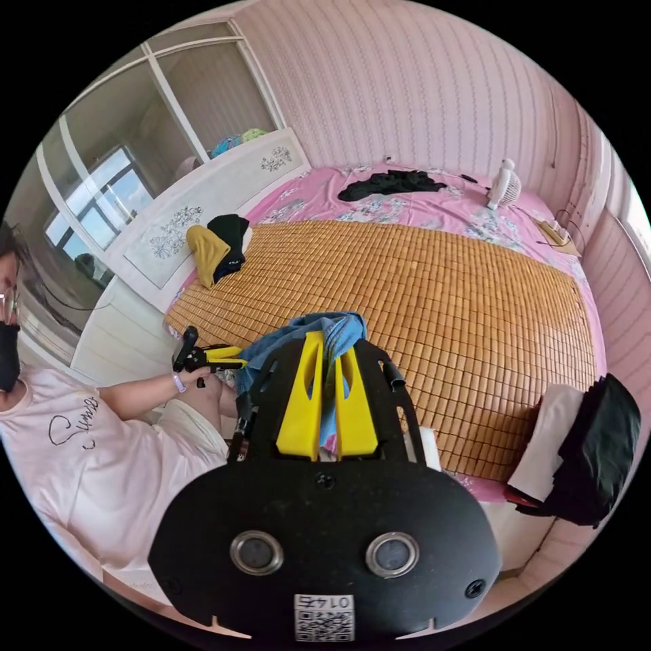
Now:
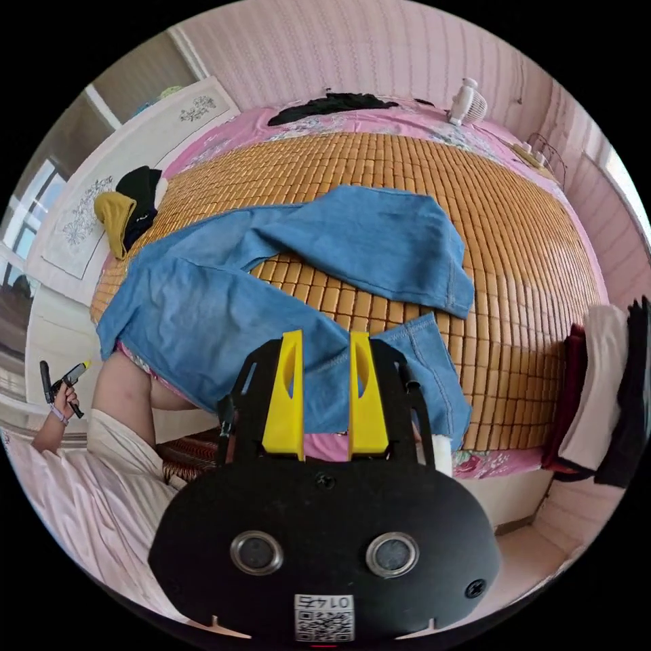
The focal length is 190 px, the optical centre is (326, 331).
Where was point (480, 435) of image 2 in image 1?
[451, 460]
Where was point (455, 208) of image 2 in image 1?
[467, 309]
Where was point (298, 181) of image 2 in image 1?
[362, 274]
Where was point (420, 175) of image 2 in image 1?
[448, 278]
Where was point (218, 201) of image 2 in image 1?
[302, 274]
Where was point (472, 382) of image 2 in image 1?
[449, 426]
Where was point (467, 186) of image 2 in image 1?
[483, 286]
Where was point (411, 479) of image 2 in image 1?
on the gripper
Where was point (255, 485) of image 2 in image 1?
on the gripper
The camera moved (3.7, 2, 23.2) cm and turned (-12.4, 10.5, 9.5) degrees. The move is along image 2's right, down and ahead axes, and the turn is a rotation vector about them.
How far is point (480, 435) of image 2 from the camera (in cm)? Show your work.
Same point in image 1: (451, 460)
Lens distortion: too large to triangulate
Estimated depth ≈ 20.1 cm
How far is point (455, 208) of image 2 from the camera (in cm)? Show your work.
Same point in image 1: (467, 309)
Lens distortion: too large to triangulate
Estimated depth ≈ 30.4 cm
